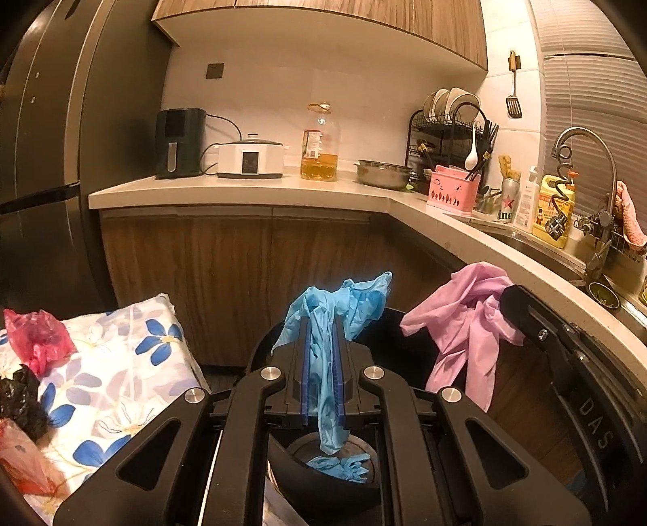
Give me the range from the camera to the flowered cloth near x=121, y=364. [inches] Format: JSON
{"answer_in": 9.3}

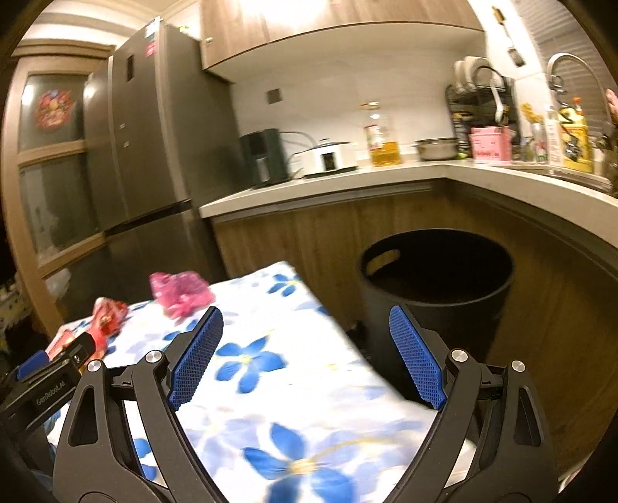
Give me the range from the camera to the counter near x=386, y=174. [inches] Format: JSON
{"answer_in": 29.9}

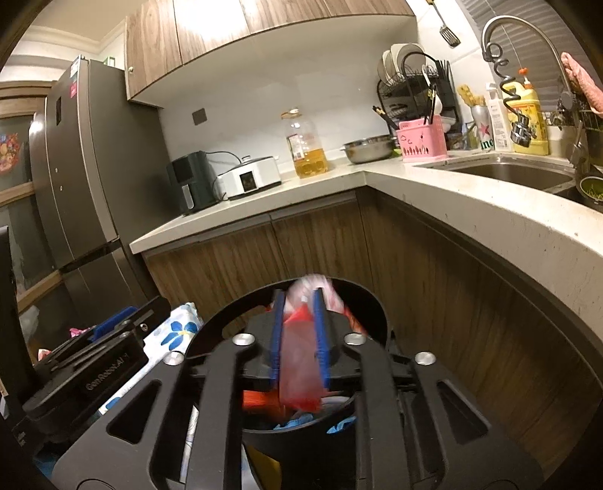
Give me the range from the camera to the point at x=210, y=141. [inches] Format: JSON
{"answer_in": 47.1}

